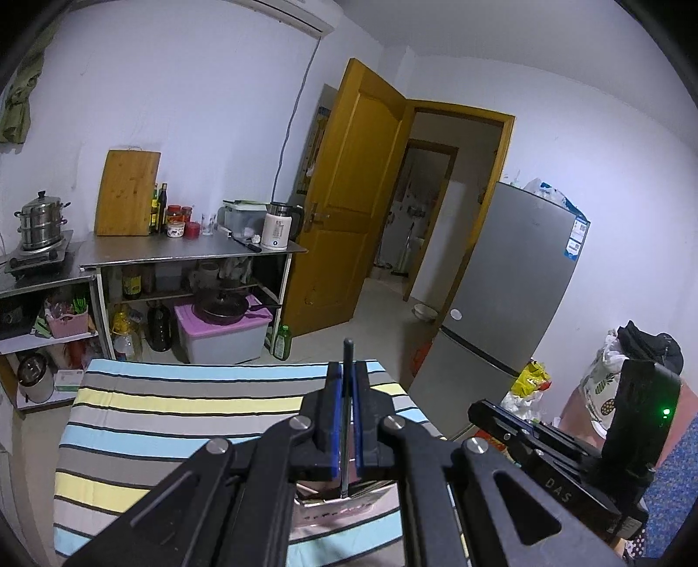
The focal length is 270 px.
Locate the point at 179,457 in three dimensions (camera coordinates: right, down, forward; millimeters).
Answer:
(-262, 249, 310)

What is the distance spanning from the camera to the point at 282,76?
122.2 centimetres

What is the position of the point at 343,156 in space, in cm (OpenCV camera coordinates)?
(-1.4, -88.5, 149.3)

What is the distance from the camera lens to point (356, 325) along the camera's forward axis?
2416 millimetres

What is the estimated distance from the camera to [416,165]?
333.2cm

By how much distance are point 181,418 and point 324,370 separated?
1.199ft

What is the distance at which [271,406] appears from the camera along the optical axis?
0.49 m

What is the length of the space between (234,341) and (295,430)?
1.45m

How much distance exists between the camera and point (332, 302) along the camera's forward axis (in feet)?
6.98

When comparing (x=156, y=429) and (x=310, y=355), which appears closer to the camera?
(x=156, y=429)

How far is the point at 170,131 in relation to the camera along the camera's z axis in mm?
976

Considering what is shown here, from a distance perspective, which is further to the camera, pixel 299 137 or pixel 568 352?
pixel 299 137

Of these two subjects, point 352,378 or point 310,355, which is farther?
point 310,355

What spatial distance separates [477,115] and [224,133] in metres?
1.67

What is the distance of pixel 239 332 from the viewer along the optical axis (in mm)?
1381

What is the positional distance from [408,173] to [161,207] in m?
3.35

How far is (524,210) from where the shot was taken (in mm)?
938

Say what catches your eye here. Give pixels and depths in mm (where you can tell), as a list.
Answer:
- grey fridge (501, 305): 1079 mm
- steel counter (174, 253): 984 mm
- yellow door (349, 218): 1808 mm
- thin black chopstick (347, 348)
- striped tablecloth (174, 405): 402 mm
